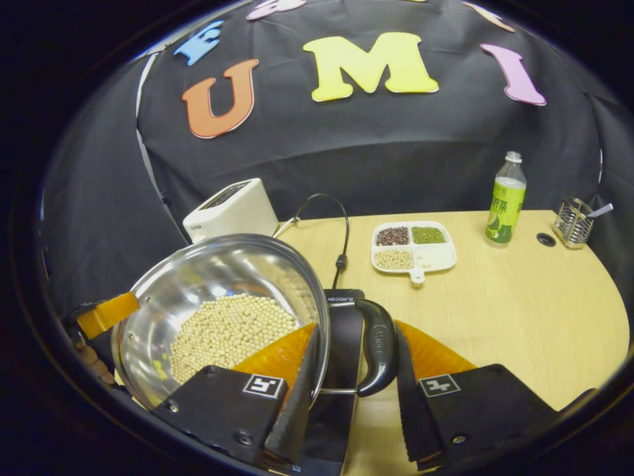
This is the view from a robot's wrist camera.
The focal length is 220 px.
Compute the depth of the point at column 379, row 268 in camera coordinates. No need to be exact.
Approximately 0.35 metres.
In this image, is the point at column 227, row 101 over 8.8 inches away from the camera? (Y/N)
Y
